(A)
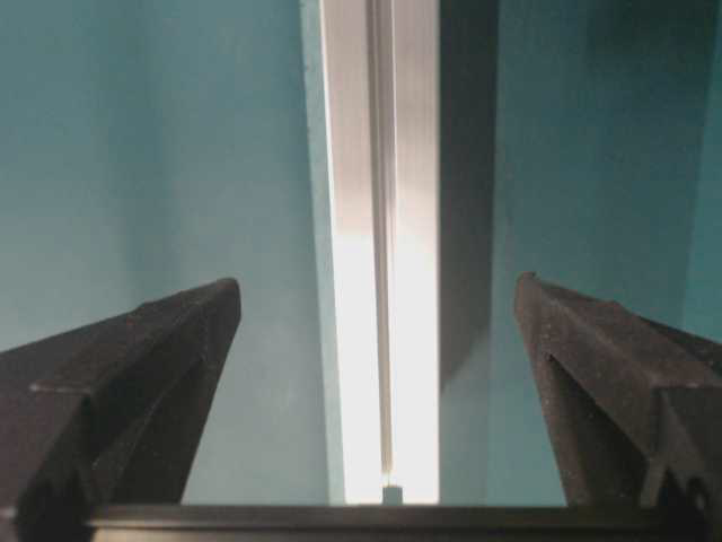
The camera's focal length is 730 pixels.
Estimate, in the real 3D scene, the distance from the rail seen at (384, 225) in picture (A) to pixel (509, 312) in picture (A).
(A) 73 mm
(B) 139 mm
(A)

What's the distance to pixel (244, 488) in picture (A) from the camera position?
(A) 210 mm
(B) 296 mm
(B)

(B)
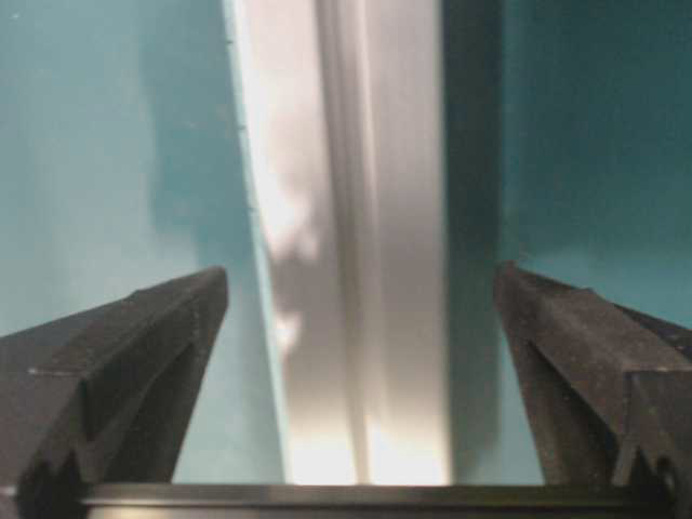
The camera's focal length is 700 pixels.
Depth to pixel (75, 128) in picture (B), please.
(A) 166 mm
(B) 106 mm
(A)

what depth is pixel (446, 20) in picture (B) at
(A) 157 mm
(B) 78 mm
(A)

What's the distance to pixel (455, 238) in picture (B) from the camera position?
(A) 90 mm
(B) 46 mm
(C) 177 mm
(C)

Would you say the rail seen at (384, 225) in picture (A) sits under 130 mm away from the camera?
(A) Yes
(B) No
(B)

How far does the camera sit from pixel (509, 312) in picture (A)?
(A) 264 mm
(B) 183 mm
(A)

